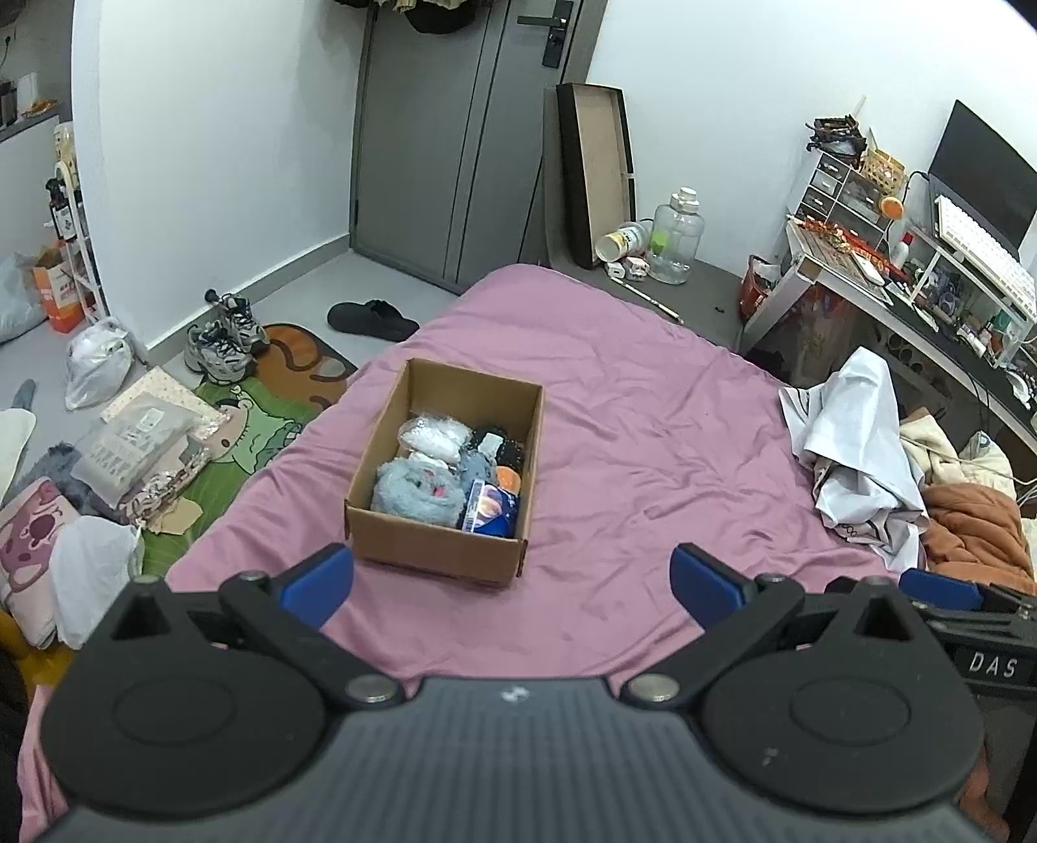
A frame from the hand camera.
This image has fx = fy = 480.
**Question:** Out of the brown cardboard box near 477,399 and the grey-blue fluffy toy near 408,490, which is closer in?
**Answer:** The grey-blue fluffy toy.

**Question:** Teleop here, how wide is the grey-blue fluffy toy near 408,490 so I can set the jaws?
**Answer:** 8.2 centimetres.

